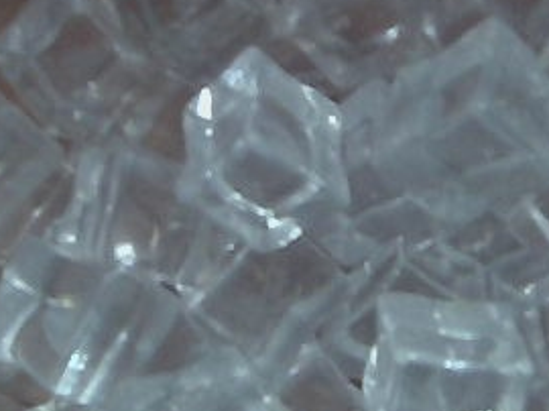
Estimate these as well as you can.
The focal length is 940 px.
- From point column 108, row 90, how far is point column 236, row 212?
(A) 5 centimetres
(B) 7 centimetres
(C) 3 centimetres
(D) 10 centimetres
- (C) 3 centimetres
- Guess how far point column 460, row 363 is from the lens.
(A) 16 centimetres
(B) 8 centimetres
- (A) 16 centimetres
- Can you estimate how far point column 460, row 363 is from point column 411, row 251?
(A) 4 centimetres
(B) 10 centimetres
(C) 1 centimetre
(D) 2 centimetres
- (D) 2 centimetres
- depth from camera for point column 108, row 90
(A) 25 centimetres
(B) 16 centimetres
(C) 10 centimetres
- (B) 16 centimetres
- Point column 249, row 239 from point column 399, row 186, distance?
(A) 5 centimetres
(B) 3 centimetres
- (B) 3 centimetres
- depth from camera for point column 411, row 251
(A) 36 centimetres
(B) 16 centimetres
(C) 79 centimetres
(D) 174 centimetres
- (B) 16 centimetres
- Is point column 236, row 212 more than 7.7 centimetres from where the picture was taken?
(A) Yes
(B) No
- (A) Yes
